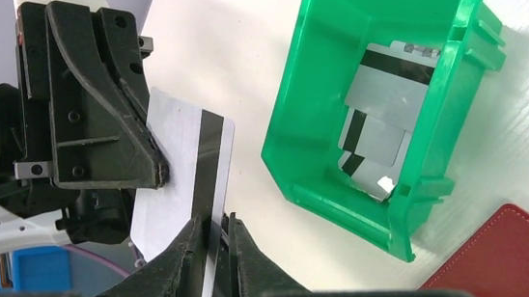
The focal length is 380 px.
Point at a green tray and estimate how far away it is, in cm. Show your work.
Position in the image: (431, 8)
Edge pixels: (284, 69), (464, 117)
Size in pixels = √((464 − 284)² + (117 − 69)²) = 186 px
Actual size ≈ 12.9 cm
Depth = focal length × actual size / size in pixels = 380 × 12.9 / 186 = 26.4 cm
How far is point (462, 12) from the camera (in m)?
0.20
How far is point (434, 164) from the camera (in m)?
0.25
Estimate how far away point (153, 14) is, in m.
0.58
